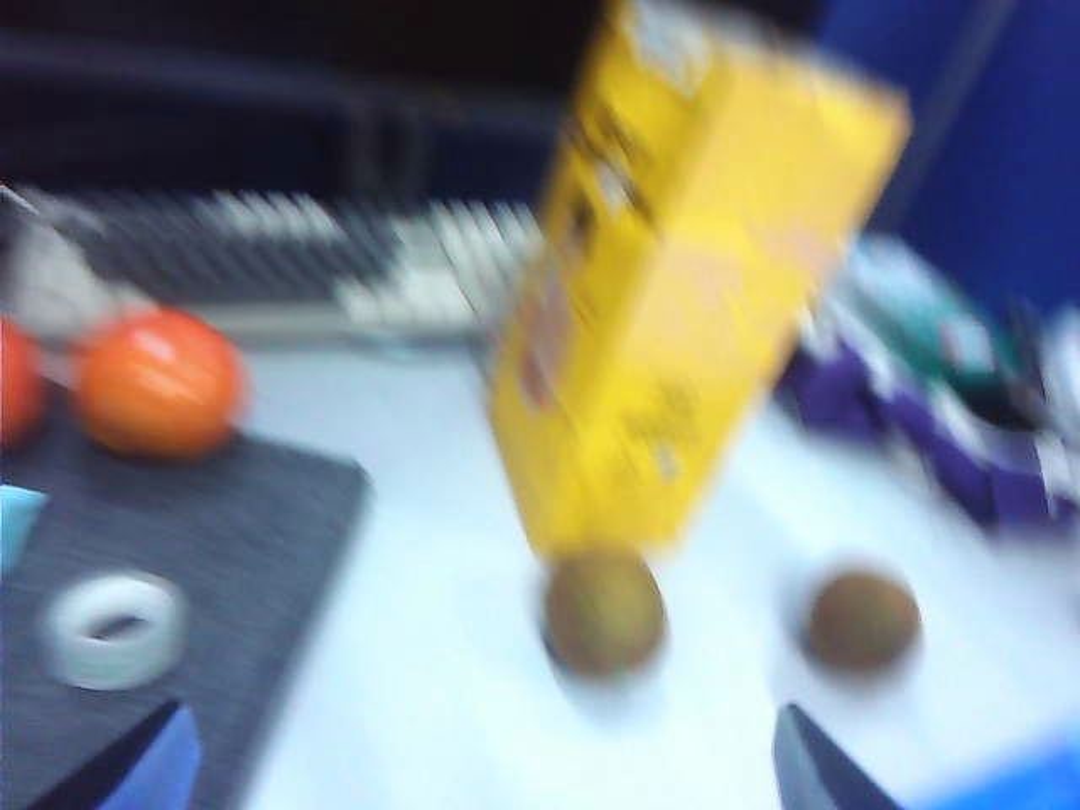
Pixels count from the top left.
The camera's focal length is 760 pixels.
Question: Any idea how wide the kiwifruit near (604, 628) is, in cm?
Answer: about 5.7cm

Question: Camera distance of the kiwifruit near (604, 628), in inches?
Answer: about 14.0in

